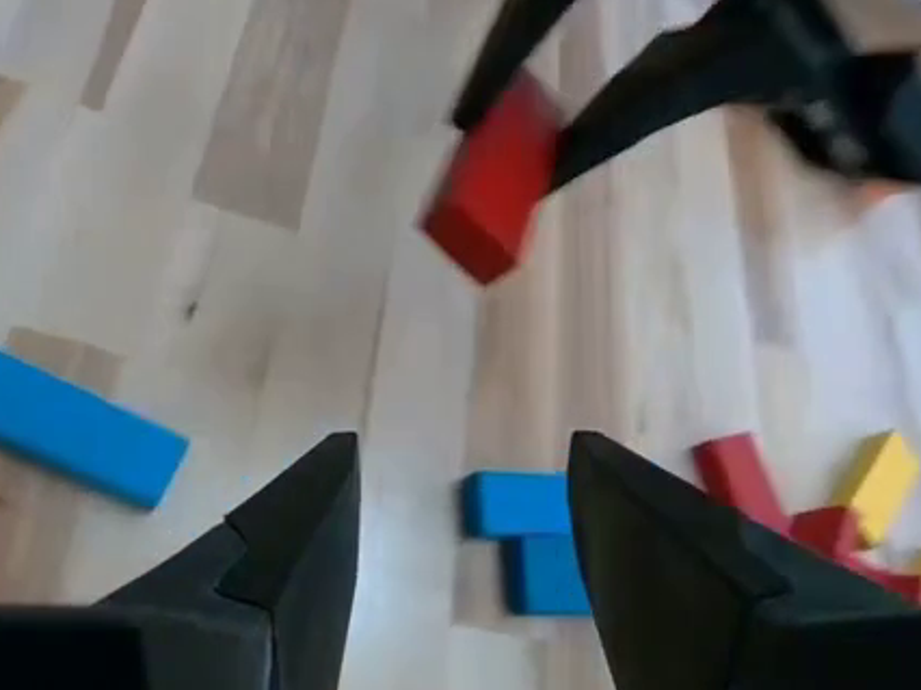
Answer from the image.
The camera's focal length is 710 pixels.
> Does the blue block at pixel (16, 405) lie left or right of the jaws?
Should be left.
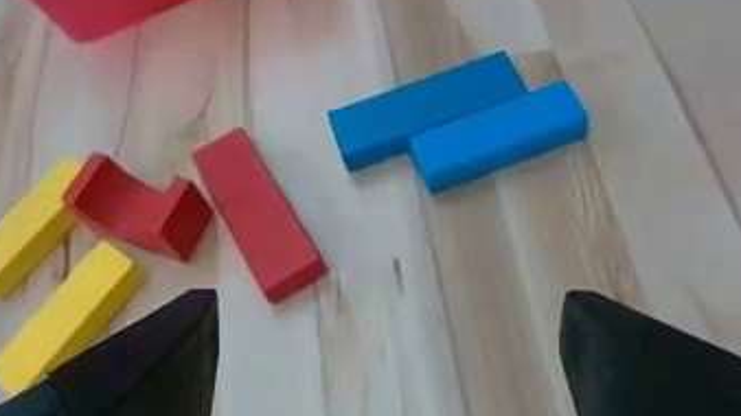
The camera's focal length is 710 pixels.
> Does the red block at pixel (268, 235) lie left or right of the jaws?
Should be left.
